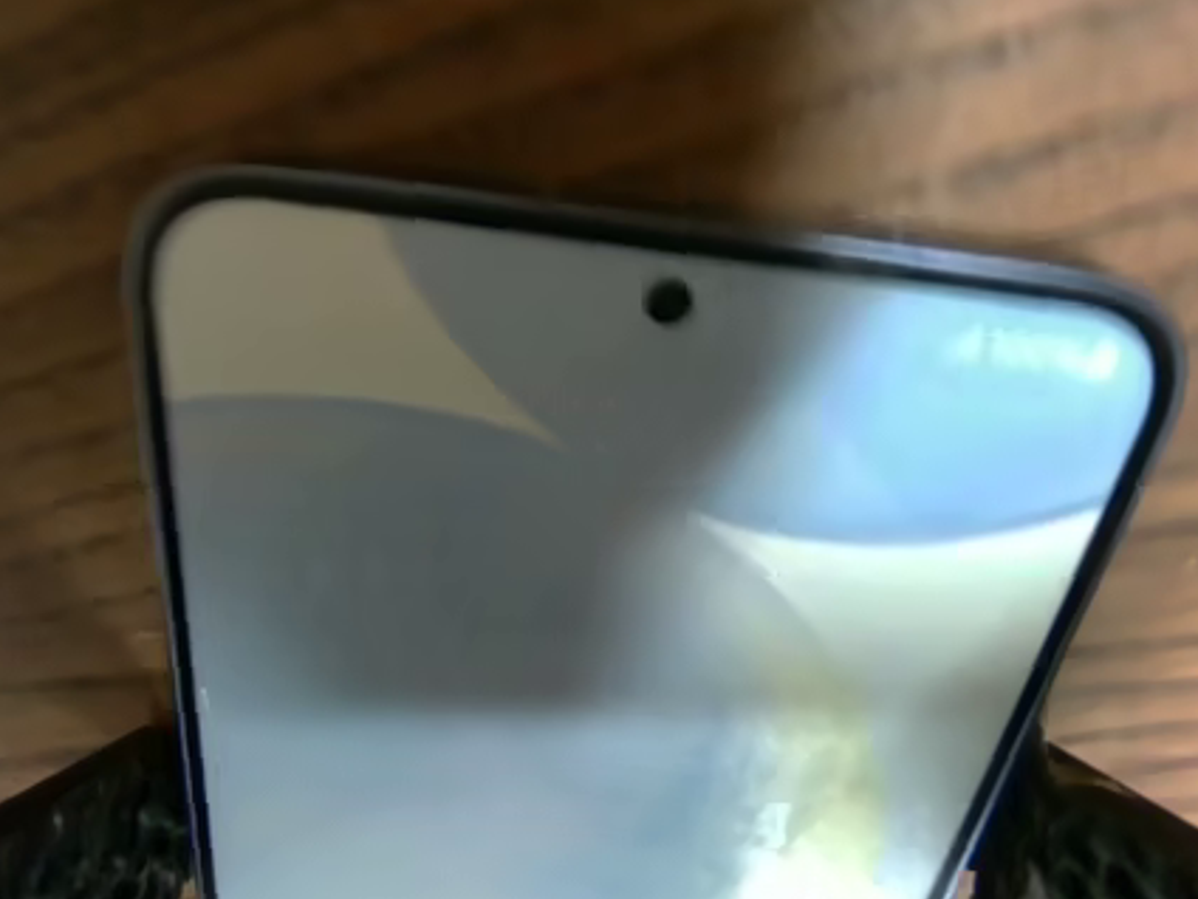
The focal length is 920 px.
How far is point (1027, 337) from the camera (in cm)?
7.0
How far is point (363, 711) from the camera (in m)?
0.084
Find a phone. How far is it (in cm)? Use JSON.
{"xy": [642, 498], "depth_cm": 7.5}
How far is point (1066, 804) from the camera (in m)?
0.082
